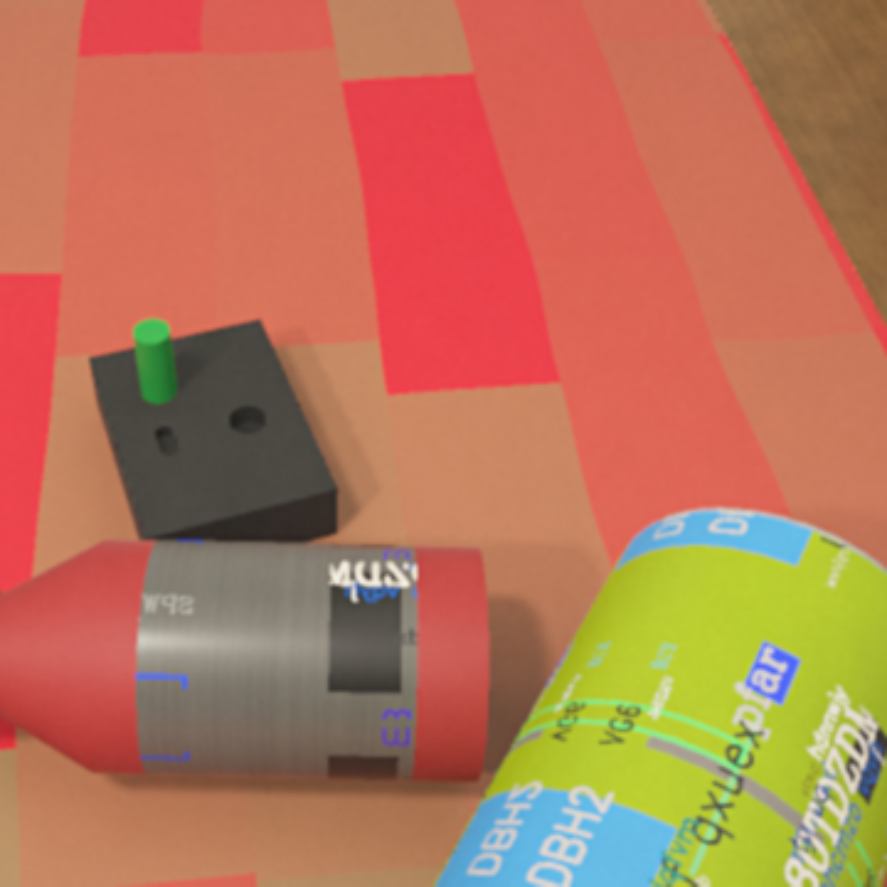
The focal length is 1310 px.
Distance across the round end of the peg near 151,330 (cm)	1.0
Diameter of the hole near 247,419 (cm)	1.1
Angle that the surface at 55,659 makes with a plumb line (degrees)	45
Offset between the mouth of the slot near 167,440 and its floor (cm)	0.4
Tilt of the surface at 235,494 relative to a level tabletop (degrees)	0
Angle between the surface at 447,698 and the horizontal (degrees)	49
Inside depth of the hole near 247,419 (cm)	0.7
